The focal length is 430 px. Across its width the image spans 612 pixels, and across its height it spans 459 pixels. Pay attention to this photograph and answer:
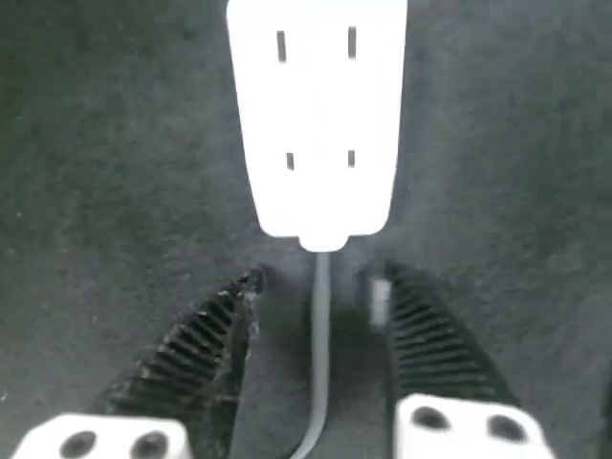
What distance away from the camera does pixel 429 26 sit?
3.55 inches

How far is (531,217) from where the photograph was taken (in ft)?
0.363

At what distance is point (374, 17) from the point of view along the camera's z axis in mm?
85

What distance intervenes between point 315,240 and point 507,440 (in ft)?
0.188

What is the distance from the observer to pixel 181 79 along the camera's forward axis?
3.81 inches

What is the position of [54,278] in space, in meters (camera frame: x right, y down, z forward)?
(-0.071, 0.016, 0.126)

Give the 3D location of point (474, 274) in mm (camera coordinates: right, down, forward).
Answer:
(48, 14, 120)

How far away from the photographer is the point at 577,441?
0.153 meters

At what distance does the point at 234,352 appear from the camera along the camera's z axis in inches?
3.88

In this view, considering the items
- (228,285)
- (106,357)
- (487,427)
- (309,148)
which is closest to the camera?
(487,427)

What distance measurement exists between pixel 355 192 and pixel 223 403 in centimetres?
5.5

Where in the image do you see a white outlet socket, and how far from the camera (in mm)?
[316,115], 95 mm

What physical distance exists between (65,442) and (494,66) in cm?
10.8

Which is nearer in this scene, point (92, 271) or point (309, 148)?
point (309, 148)

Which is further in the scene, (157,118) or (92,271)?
(92,271)

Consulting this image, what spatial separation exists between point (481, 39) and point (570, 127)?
30 mm

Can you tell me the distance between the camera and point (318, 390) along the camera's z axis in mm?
141

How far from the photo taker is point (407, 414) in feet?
0.252
